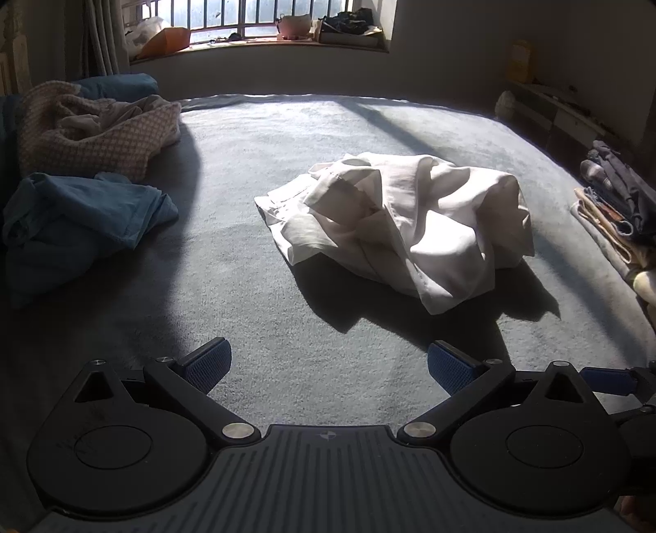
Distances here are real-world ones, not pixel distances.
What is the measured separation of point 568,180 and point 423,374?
794mm

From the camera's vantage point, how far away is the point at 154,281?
29.9 cm

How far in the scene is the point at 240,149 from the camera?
20.84 inches

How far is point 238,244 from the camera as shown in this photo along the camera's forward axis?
0.347 metres

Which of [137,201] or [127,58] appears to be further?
[127,58]

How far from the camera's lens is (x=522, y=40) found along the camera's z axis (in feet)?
3.460

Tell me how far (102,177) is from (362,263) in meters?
0.385

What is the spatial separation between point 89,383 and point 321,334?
0.219 metres

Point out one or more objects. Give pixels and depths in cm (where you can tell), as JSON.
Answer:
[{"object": "pink patterned knit", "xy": [94, 127], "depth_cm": 37.3}, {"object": "window sill", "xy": [263, 41]}, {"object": "grey bed", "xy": [267, 295], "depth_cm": 30.0}, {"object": "blue garment", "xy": [82, 222], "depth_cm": 27.5}, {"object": "crumpled white garment", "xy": [402, 222], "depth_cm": 30.2}]

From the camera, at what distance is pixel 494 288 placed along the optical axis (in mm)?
319

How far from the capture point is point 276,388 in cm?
23.6

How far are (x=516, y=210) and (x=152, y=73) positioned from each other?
1.645 meters

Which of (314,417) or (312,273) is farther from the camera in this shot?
(312,273)

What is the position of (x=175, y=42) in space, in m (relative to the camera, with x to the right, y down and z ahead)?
(-0.794, -1.180, 1.098)

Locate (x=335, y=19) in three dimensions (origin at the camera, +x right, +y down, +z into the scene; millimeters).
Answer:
(32, -1413, 1298)

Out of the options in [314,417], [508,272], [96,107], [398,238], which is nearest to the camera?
[314,417]

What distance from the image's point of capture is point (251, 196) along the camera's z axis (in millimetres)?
417

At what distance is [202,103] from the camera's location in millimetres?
747
